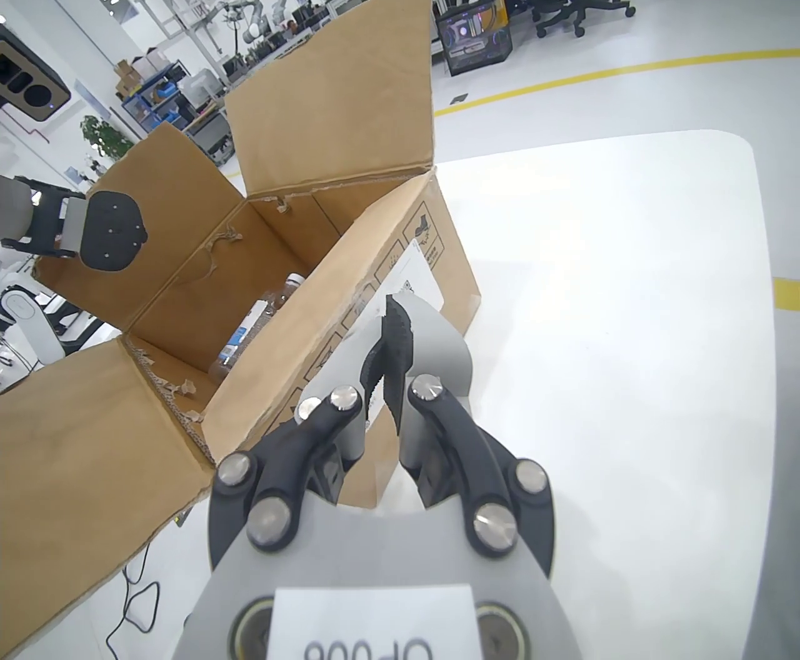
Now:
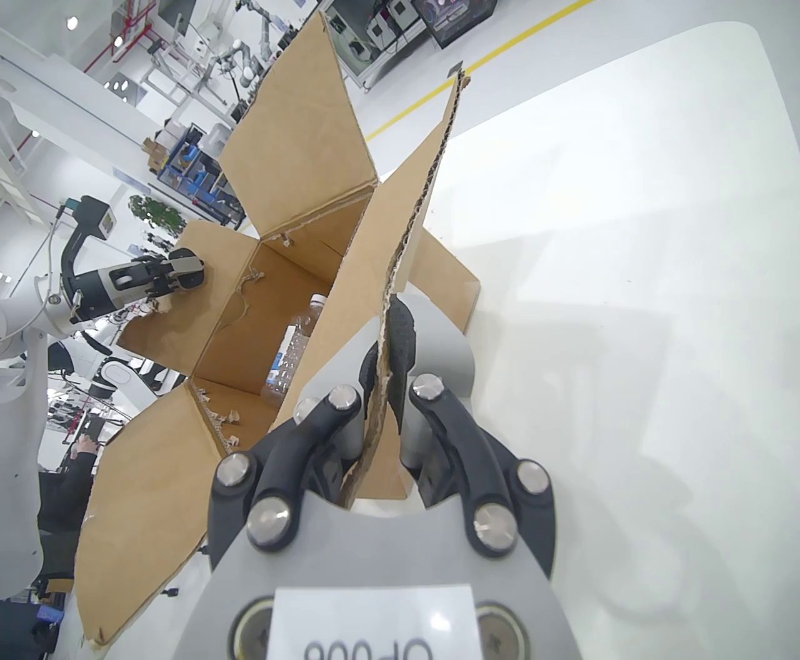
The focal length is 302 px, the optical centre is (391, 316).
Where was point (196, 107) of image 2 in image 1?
[188, 45]
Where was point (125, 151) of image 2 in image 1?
[95, 66]
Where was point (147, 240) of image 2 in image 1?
[89, 168]
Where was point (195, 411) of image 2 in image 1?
[136, 373]
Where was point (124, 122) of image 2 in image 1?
[103, 36]
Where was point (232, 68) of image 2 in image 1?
[238, 19]
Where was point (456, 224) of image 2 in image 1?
hidden
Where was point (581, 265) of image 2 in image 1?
[569, 311]
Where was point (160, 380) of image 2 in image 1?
[65, 324]
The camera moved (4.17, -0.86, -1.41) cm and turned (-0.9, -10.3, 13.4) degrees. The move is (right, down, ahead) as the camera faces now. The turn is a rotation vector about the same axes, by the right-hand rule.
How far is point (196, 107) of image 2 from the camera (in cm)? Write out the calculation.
In image 1: (188, 45)
Lens distortion: too large to triangulate
Depth ≈ 474.9 cm
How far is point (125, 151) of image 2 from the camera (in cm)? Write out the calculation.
In image 1: (95, 66)
Lens distortion: too large to triangulate
Depth ≈ 453.9 cm
